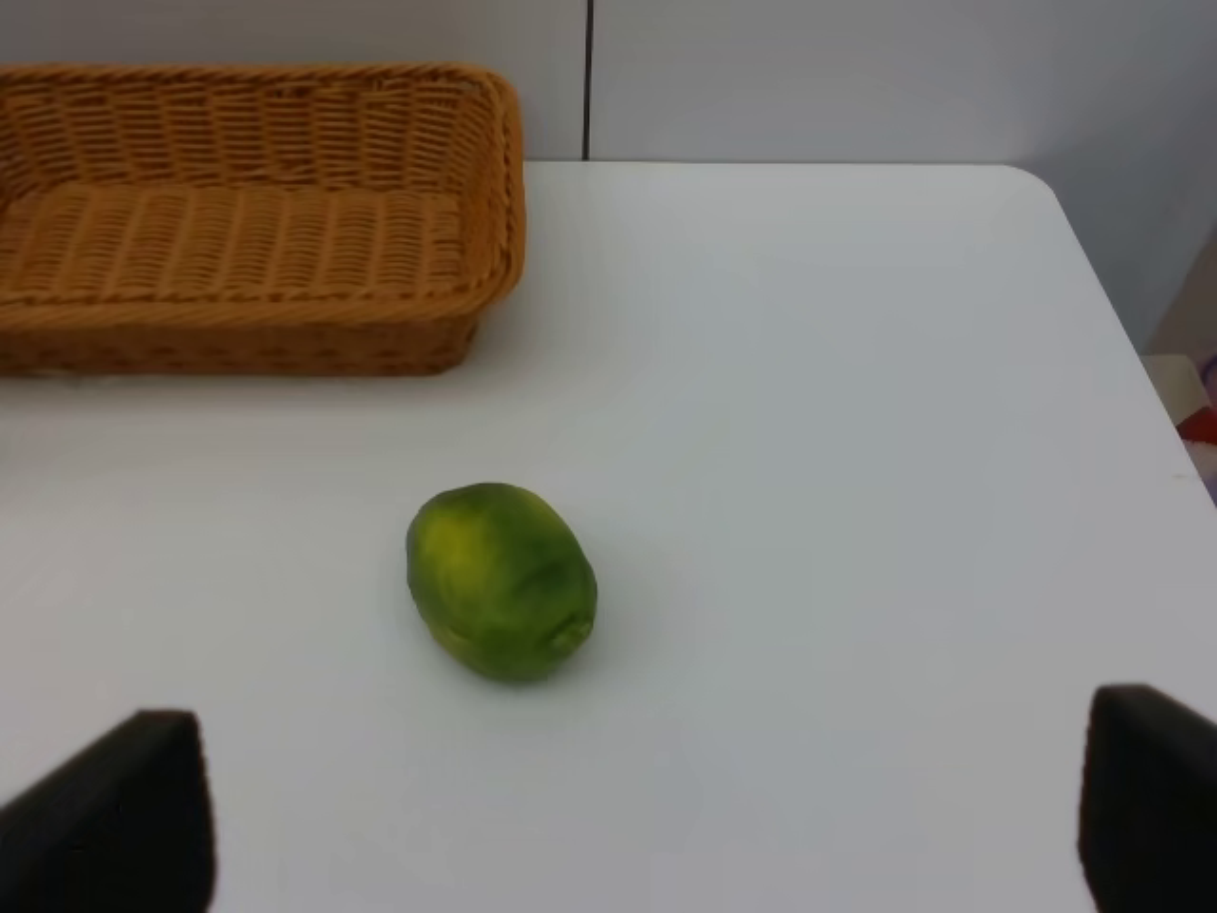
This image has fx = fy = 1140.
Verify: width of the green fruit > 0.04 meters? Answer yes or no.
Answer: yes
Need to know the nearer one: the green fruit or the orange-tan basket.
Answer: the green fruit
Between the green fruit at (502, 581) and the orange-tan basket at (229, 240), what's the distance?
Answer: 0.299 meters
